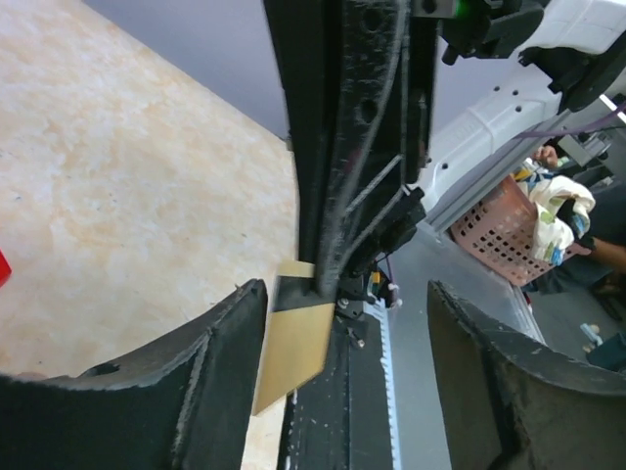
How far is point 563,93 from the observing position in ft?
1.438

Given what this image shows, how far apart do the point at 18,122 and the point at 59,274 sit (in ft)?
0.571

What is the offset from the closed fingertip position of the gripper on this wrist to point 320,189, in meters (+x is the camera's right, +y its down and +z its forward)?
(-0.008, -0.038, 0.029)

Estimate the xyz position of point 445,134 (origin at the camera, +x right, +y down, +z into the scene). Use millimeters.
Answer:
(154, -116, 478)

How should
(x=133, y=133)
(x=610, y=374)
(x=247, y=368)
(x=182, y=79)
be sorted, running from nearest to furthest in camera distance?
(x=610, y=374)
(x=247, y=368)
(x=133, y=133)
(x=182, y=79)

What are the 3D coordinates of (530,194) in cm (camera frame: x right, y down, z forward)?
(46.3, -8.6, 86.2)

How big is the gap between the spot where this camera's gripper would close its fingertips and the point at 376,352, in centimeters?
37.6

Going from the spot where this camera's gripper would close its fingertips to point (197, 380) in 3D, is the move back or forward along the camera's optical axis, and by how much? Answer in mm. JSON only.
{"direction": "back", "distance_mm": 69}

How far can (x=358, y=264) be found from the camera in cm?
54.1

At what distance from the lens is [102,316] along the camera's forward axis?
0.334 m

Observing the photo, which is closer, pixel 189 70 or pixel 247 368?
pixel 247 368

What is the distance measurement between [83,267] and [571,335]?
171.79 inches

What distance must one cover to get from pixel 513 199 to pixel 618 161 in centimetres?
36.5

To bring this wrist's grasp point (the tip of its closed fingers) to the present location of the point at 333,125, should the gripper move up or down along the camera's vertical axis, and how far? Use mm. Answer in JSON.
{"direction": "up", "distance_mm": 65}

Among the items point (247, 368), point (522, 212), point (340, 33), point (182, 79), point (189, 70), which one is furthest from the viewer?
point (522, 212)

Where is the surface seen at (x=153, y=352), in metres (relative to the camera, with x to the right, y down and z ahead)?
(-0.032, 0.023, 0.086)

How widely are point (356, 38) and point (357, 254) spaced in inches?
15.39

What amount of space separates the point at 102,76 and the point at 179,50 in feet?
0.677

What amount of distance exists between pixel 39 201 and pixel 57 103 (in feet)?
0.485

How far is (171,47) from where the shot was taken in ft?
2.302

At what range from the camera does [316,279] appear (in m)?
0.181

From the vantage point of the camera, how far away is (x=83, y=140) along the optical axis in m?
0.448

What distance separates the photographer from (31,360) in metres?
0.287

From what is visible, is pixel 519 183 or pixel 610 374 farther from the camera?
pixel 519 183

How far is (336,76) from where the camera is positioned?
0.565ft

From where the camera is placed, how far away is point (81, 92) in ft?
1.626

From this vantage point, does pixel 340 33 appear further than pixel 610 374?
Yes
